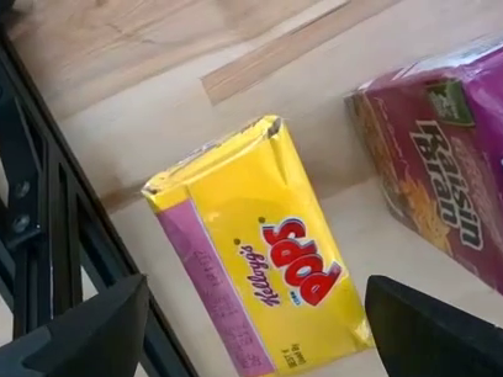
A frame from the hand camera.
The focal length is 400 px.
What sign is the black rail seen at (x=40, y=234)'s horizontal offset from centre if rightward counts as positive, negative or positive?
negative
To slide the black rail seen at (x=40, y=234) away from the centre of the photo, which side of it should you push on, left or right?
right
